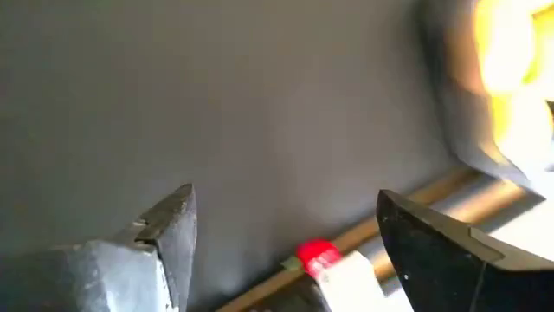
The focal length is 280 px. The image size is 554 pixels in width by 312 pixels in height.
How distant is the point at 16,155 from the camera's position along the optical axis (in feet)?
0.731

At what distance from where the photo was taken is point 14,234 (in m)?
0.232

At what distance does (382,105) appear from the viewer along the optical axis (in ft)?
0.868

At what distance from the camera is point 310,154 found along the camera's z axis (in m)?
0.261

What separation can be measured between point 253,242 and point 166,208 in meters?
0.197

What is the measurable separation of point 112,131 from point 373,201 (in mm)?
246

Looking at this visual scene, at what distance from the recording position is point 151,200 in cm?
24.5

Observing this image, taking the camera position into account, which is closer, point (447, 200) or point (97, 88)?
point (97, 88)

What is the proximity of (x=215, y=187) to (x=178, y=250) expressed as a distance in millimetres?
175

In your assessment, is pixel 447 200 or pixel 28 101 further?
pixel 447 200

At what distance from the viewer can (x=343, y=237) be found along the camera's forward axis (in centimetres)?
28.0

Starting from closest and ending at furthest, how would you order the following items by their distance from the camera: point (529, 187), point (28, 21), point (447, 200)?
point (28, 21), point (529, 187), point (447, 200)

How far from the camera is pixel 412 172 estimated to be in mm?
281

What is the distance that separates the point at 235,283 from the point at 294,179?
116 mm

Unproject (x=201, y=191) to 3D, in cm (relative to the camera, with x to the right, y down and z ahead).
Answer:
(-6.7, 3.1, 25.1)

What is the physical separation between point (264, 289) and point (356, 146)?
0.538 feet

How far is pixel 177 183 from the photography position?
0.809 feet

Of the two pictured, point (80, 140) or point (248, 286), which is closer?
point (80, 140)

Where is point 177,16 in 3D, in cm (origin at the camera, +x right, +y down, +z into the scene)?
(-8.0, -11.2, 22.4)

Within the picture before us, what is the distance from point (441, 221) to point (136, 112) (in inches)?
9.06

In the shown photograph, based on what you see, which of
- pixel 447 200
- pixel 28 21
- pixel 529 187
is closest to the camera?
pixel 28 21

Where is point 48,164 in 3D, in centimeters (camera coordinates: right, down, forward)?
(-18.6, 0.7, 22.7)

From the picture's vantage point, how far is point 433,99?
0.272 meters
